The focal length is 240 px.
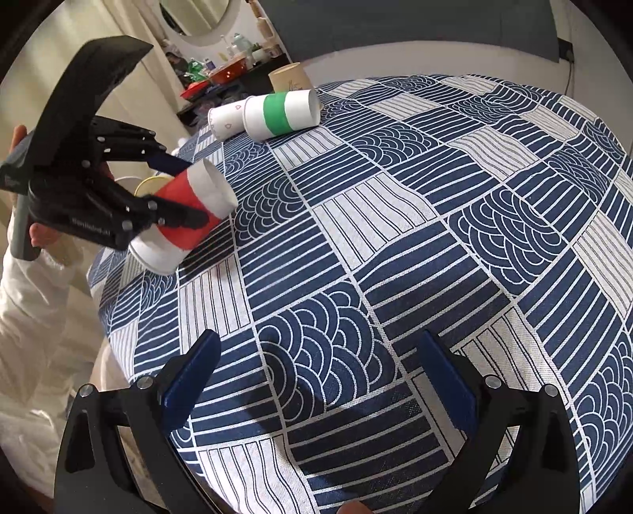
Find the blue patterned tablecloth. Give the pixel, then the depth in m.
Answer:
[395,237], 0.155 m

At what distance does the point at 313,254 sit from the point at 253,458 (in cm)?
14.4

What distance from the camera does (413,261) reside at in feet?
0.465

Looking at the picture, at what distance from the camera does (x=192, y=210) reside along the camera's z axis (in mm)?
157

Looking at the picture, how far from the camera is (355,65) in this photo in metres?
0.769

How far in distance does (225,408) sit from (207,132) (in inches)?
25.28

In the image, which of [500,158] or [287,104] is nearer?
[500,158]

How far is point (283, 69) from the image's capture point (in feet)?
0.940

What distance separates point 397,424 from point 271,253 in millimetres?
149

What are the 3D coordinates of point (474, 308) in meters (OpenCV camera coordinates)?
(0.088, 0.025, 0.112)

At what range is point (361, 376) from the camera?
117 millimetres

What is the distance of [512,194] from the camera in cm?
13.6

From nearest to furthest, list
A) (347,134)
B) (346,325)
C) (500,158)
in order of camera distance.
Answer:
(346,325) → (500,158) → (347,134)

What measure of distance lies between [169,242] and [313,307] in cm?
12.5

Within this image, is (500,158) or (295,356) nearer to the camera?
(295,356)

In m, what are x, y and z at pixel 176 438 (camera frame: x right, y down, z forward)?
(-0.104, 0.132, 0.124)

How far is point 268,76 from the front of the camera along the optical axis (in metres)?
0.819

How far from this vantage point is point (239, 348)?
0.501 ft
